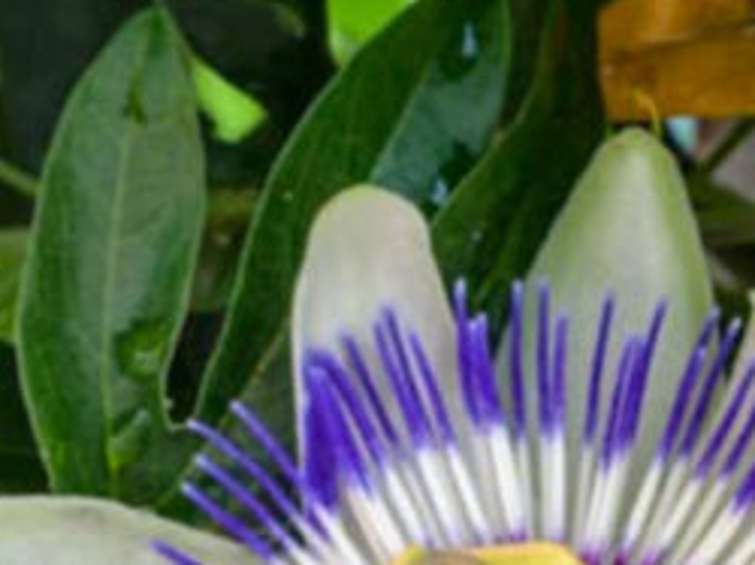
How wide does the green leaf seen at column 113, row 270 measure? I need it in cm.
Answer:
1.2 cm
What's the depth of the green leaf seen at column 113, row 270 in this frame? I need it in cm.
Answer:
33.8 cm
